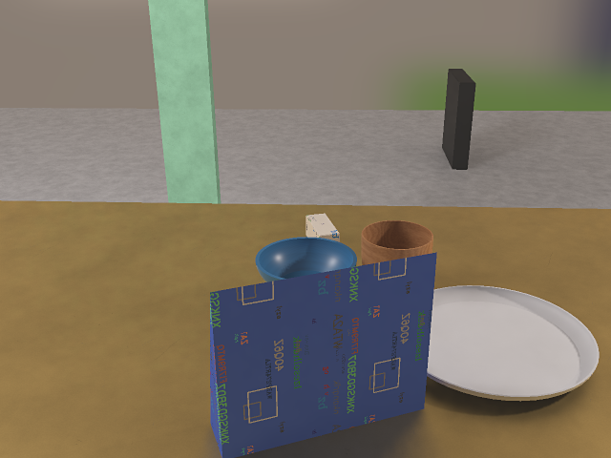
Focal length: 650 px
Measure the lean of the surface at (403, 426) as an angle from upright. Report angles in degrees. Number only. 90
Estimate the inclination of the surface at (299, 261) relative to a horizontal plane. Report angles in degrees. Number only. 44
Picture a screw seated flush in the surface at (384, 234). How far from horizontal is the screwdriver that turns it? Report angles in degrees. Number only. 1
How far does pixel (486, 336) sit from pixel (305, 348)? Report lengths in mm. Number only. 193
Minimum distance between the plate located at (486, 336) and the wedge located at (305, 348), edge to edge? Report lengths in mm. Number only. 9
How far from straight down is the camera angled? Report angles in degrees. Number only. 66
